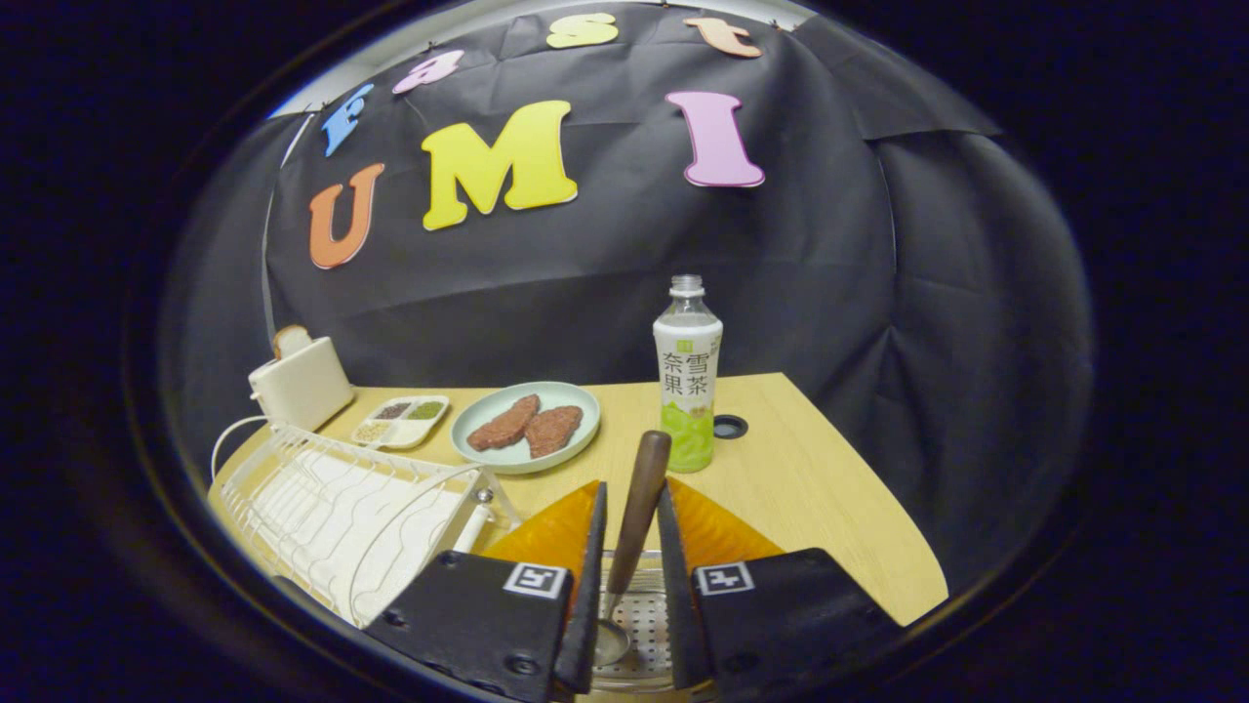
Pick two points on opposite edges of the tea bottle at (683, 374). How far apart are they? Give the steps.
Actual size: about 4.9 cm
Opposite edges: (659, 374), (716, 374)
Size in pixels = 716 - 659 = 57 px
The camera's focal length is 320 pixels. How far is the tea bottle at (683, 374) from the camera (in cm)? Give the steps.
Distance from the camera = focal length * actual size / size in pixels = 320 * 4.9 / 57 = 27.5 cm
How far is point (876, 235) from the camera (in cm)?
49.5
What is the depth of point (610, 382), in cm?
64.9
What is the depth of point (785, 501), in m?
0.240
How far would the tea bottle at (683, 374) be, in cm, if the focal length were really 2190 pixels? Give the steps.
Distance from the camera = focal length * actual size / size in pixels = 2190 * 4.9 / 57 = 188.3 cm
